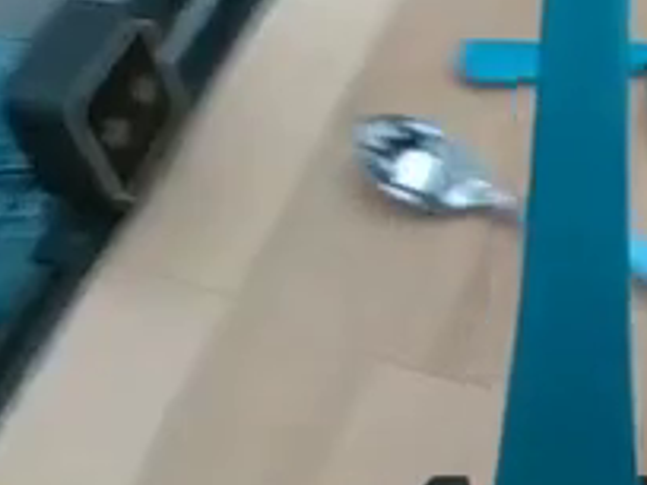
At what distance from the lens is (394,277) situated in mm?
308

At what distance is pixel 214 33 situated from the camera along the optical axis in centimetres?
37.7

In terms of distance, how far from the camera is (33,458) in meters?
0.288

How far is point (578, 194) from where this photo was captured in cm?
9.4

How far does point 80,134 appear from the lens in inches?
11.72

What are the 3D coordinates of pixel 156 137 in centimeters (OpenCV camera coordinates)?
(-5.0, -3.1, 33.0)

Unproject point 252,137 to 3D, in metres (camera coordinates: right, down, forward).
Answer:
(-0.022, -0.033, 0.347)

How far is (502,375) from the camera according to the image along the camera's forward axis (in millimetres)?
284

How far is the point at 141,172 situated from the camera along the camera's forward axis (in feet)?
1.072

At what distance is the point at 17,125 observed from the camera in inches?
11.82

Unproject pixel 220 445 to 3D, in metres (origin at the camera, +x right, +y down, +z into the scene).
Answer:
(-0.027, 0.056, 0.283)

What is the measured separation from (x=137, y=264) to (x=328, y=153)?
70mm

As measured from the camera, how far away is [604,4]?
0.098m
